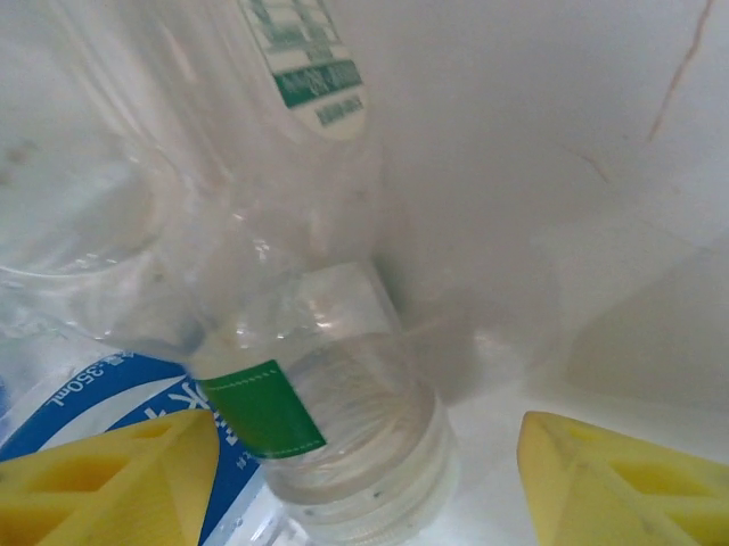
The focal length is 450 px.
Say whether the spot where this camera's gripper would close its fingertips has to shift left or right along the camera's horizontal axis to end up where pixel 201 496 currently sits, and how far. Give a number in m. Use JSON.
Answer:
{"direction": "left", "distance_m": 0.033}

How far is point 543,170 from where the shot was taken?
86 millimetres

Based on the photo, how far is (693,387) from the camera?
90mm

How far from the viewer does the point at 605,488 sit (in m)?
0.063

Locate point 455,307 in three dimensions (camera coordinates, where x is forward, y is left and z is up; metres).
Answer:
(0.103, -0.021, -0.008)

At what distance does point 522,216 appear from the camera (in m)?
0.090

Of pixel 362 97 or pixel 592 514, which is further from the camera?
pixel 362 97

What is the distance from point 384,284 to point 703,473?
67 mm

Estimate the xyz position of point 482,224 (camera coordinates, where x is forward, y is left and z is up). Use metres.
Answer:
(0.094, -0.025, 0.010)

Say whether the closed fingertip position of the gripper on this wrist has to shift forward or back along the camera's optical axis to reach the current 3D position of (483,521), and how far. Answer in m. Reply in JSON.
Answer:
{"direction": "forward", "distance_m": 0.028}

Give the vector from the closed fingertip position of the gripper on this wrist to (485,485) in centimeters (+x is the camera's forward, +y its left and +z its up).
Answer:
(2.3, -3.1, -2.2)

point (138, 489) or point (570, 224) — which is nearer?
point (138, 489)

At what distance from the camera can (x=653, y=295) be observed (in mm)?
87

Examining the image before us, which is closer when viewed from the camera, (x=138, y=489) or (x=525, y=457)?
(x=138, y=489)

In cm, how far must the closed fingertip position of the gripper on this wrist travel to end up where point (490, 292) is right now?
4.0

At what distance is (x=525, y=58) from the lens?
8.0 cm

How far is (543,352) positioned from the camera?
3.90 inches

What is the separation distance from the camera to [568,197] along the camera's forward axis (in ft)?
0.282

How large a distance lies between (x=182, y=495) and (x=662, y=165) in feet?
0.338

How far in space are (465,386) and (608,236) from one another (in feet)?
0.155

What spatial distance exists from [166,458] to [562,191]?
8.5 centimetres

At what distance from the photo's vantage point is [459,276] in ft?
0.327

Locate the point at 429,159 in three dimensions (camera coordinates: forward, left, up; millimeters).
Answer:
(93, -14, 24)
